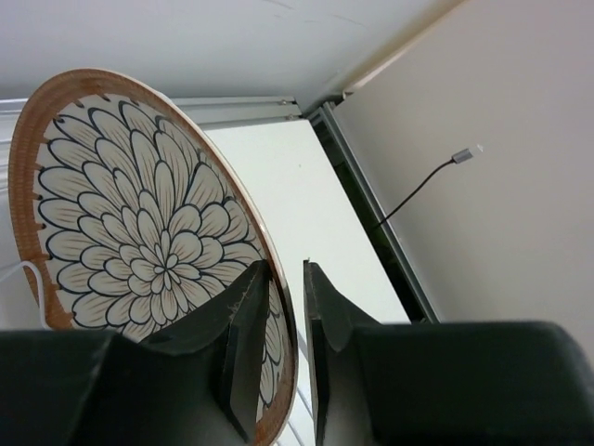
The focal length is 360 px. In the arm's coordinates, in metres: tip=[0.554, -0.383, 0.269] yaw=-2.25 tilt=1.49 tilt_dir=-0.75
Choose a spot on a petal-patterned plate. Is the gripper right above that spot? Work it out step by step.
Petal-patterned plate: pixel (136, 222)
Spot straight below the gripper: (97, 369)
Error right in the image ≈ -0.041 m (as if seen from straight overhead; perspective puts the point's pixel right of the landing spot)
Error up in the image ≈ 0.046 m
Image right, in the arm's axes = (cos(yaw), sin(yaw)) = (cos(-2.25), sin(-2.25)) = (-0.628, -0.778)
Image up, in the arm's axes = (-sin(yaw), cos(yaw)) = (0.778, -0.628)
Move = error right × image right + error up × image up = -0.041 × (-0.628, -0.778) + 0.046 × (0.778, -0.628) = (0.062, 0.003) m
New position = tip + move = (0.554, -0.383) + (0.062, 0.003) = (0.616, -0.380) m
Distance to move = √(0.062² + 0.003²) = 0.062 m
Lined up (within 0.02 m)? 0.062 ≥ 0.02, so no
